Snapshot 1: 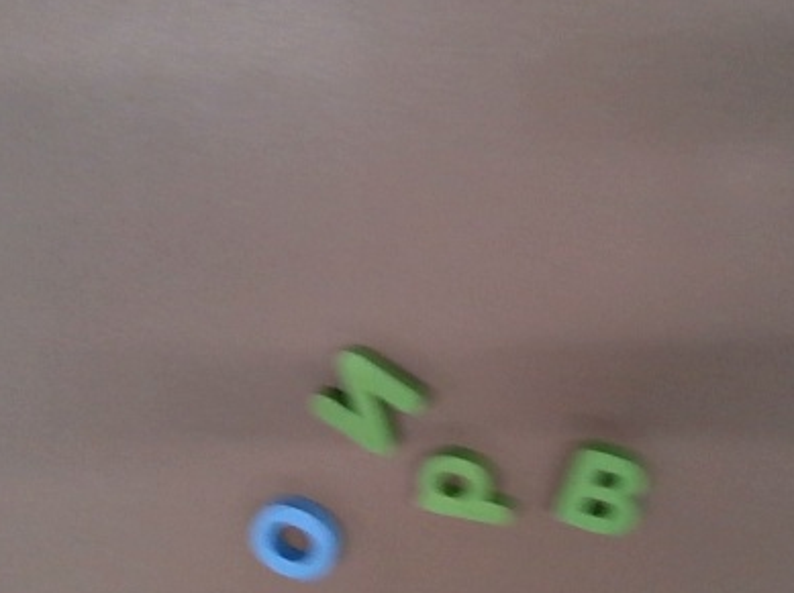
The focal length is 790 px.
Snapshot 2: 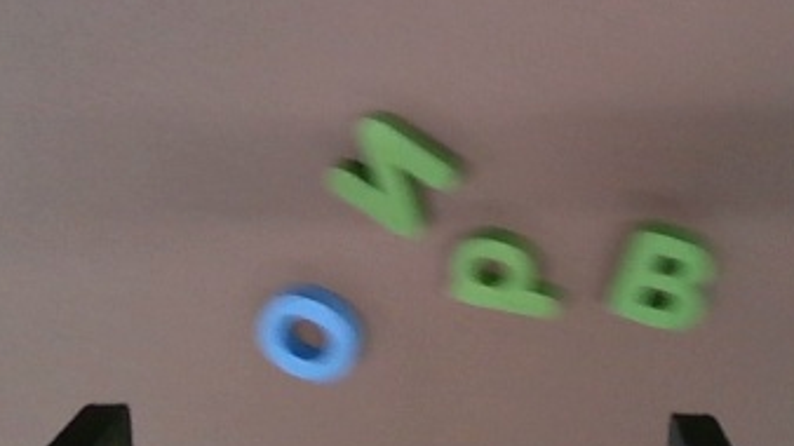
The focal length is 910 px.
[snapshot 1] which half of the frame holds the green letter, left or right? Right
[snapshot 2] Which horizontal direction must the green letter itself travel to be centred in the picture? Left
